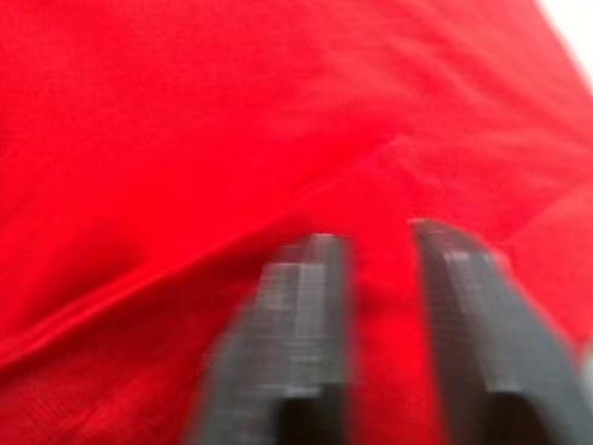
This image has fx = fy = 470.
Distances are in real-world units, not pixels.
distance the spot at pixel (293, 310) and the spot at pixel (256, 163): 5.3 centimetres
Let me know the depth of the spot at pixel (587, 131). 22.7 centimetres
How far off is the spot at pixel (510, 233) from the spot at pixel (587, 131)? 11.3 centimetres
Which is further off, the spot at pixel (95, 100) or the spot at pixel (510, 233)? The spot at pixel (510, 233)
